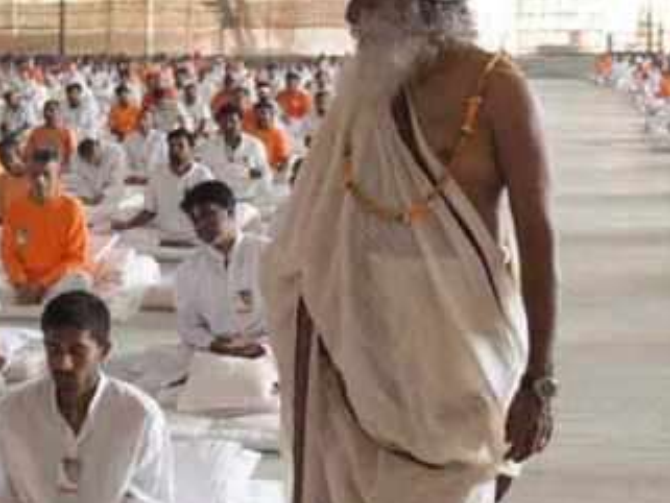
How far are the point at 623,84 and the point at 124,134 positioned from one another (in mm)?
17042

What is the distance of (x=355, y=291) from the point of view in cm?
317

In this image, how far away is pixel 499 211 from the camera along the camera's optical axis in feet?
10.6

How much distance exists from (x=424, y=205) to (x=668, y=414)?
411 centimetres

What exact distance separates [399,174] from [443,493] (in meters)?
0.59

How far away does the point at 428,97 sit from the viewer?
3217mm

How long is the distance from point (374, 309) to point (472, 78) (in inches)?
18.2

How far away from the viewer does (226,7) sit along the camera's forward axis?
3579cm

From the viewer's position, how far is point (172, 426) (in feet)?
21.1

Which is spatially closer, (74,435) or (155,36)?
(74,435)

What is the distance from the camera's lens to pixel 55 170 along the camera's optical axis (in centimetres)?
881

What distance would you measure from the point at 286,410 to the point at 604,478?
2913 mm

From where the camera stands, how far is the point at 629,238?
12774 millimetres

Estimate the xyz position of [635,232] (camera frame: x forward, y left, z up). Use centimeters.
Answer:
(1316, -225, 14)

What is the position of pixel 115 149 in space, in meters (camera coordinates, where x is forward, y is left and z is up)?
(14.55, 1.87, 0.87)

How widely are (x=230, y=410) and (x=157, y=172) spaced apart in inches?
225

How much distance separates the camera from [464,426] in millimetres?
3127

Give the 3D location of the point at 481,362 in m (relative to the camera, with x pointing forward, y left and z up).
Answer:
(3.13, -0.26, -0.20)

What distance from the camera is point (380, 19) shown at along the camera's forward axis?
3.24 metres
